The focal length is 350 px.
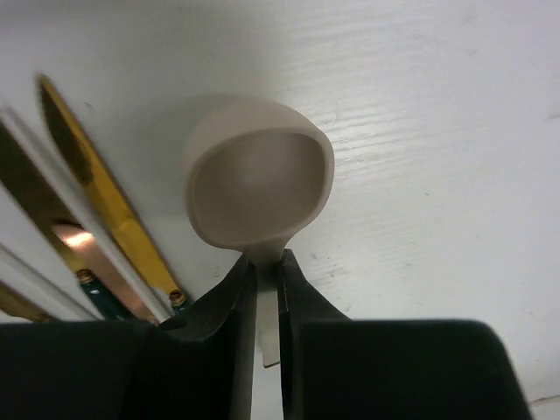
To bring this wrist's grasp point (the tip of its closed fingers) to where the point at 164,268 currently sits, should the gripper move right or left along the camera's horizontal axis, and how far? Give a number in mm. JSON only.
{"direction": "left", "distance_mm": 54}

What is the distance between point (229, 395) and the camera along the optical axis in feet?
0.206

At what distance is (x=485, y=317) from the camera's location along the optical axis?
243 mm

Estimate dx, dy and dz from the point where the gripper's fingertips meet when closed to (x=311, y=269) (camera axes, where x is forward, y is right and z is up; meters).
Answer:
(0.042, 0.021, -0.012)

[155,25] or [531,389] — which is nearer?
[155,25]

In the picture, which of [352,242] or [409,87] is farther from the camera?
[352,242]

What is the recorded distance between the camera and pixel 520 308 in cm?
24.4

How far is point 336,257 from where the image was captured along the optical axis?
0.619ft

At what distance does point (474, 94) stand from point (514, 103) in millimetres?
21

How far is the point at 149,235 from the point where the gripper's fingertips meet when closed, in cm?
6.0

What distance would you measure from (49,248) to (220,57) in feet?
0.388

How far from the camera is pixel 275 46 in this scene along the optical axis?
0.404ft

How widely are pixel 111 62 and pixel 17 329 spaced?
11.1 centimetres

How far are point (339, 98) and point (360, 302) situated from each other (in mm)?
130

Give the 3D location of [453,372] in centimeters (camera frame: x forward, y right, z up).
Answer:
(3.0, 1.5, -1.4)

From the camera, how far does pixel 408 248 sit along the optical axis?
0.629ft

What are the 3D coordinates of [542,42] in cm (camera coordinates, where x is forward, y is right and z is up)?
(13.5, 10.3, 6.7)

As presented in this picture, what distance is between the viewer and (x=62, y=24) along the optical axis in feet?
0.362

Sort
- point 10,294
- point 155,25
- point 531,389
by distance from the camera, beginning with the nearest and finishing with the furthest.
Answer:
point 155,25 → point 10,294 → point 531,389

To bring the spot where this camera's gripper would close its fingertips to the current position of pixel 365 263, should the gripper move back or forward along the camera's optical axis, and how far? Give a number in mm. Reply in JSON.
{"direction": "forward", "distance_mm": 46}

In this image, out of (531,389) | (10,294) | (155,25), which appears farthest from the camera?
(531,389)

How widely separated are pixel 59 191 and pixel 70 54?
57 millimetres

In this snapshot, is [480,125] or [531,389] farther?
[531,389]

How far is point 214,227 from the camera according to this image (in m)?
0.130

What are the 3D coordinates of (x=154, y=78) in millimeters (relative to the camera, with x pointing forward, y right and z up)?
(124, -46, 48)

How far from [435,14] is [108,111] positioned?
0.411ft

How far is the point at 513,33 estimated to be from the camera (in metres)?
0.132
